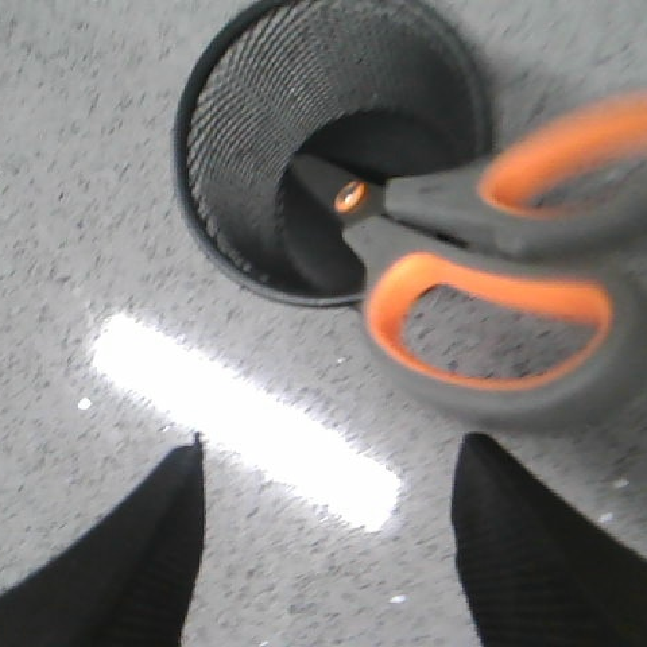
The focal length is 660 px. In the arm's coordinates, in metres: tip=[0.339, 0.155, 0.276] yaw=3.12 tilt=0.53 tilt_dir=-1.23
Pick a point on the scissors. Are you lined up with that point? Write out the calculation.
Scissors: at (504, 291)
Where the gripper would land: (412, 433)
Error right in the image ≈ 0.034 m
Error up in the image ≈ 0.042 m
Image right, in the arm's axes = (cos(yaw), sin(yaw)) = (cos(3.12), sin(3.12)) = (-1.000, 0.022)
Image up, in the arm's axes = (-sin(yaw), cos(yaw)) = (-0.022, -1.000)
Move = error right × image right + error up × image up = 0.034 × (-1.000, 0.022) + 0.042 × (-0.022, -1.000) = (-0.035, -0.041) m
New position = tip + move = (0.339, 0.155) + (-0.035, -0.041) = (0.304, 0.114) m
Length of the move = √((-0.035)² + (-0.041)²) = 0.054 m
Lined up (within 0.02 m)? 0.054 ≥ 0.02, so no
